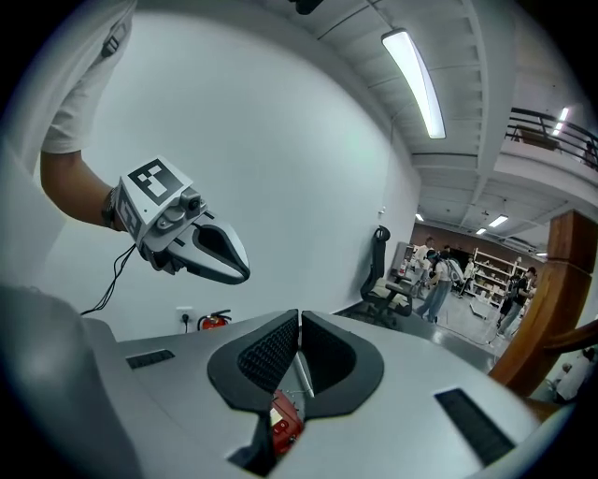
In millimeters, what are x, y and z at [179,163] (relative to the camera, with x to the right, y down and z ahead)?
(-526, -341, 458)

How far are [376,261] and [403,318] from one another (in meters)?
1.203

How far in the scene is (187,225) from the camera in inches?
6.15

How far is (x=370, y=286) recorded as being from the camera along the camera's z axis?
4.359ft

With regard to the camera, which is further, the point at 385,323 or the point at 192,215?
the point at 385,323

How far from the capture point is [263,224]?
767mm

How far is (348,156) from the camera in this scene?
991mm

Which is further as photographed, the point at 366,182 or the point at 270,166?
the point at 366,182

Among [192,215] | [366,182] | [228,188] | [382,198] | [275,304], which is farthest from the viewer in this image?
[382,198]

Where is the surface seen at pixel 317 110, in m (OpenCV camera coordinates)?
(0.113, -0.867, 0.738)

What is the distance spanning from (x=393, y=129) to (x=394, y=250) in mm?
1822

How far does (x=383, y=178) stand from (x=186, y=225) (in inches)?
69.74

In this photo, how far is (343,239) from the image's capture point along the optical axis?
3.953 ft

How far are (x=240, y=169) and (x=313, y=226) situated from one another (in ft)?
1.905

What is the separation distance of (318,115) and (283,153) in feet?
1.341

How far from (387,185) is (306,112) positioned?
1.257m

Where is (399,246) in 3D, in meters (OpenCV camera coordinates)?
(1.731, 0.092, 2.173)

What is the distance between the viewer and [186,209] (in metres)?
0.149

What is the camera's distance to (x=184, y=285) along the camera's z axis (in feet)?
1.935

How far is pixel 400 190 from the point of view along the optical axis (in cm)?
173.0

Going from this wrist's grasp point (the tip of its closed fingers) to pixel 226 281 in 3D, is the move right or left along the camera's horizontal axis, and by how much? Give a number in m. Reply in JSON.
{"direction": "left", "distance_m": 0.089}

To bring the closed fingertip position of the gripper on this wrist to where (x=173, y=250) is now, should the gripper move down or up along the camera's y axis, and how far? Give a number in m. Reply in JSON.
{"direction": "up", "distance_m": 0.042}

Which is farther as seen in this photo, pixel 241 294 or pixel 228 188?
pixel 241 294

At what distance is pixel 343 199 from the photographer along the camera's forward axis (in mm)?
1080

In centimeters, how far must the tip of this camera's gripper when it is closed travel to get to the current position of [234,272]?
10.5

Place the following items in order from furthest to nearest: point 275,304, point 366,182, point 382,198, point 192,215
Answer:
1. point 382,198
2. point 366,182
3. point 275,304
4. point 192,215

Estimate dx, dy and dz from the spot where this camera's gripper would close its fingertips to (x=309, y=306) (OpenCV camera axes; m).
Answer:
(0.091, 0.528, 1.086)
